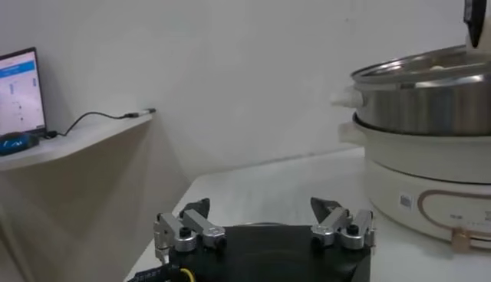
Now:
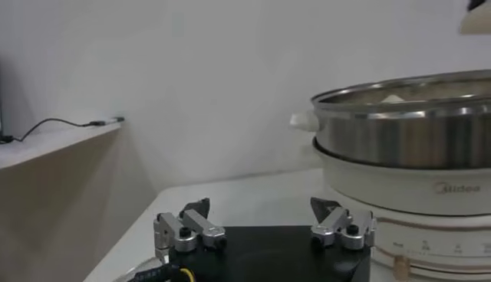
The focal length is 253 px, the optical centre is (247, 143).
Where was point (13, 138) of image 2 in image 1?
[57, 133]
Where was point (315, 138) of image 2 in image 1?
[356, 114]
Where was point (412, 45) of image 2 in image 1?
[451, 13]
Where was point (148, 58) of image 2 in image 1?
[175, 48]
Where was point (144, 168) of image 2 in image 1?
[177, 157]
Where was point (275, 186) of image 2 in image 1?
[309, 169]
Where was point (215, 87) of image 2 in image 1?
[244, 73]
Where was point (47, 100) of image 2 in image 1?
[82, 96]
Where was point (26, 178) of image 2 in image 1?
[68, 172]
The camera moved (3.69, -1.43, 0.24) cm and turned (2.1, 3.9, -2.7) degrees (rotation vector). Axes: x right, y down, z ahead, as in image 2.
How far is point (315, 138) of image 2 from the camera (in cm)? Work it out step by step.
Same point in image 1: (356, 114)
Lens distortion: small
Corrected for the turn = (356, 114) rotated by (-2.1, -3.9, 2.7) degrees = (337, 129)
Shift in x = 337 − 315 = 22 px
Pixels from centre = 337 − 247 = 90 px
Depth = (focal length × move right − pixels from centre × move ahead) / shift = (253 × 3.69 − 90 × 0.24) / 22 = (933.57 − 21.6) / 22 = 911.97 / 22 = 41.5 cm
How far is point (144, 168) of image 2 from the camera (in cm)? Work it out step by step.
Same point in image 1: (177, 157)
Lens distortion: small
Corrected for the turn = (177, 157) rotated by (-2.1, -3.9, 2.7) degrees = (157, 163)
Shift in x = 157 − 144 = 13 px
Pixels from centre = 157 − 247 = -90 px
Depth = (focal length × move right − pixels from centre × move ahead) / shift = (253 × 3.69 − (-90) × 0.24) / 13 = (933.57 − (-21.6)) / 13 = 955.17 / 13 = 73.5 cm
